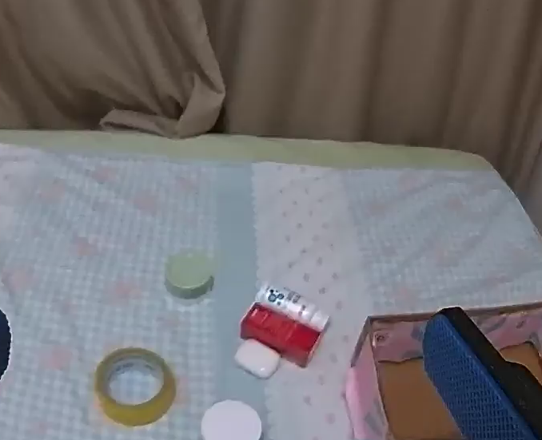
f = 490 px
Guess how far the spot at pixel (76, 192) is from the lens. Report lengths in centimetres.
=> Roughly 81.5 centimetres.
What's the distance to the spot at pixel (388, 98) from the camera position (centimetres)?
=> That's 109.0 centimetres.
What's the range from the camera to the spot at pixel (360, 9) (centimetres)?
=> 91.5 centimetres or so.
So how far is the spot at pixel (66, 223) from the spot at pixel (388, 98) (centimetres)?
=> Best guess: 74.8 centimetres.
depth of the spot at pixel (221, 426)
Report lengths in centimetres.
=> The depth is 51.0 centimetres.
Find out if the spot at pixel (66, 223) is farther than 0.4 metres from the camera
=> yes
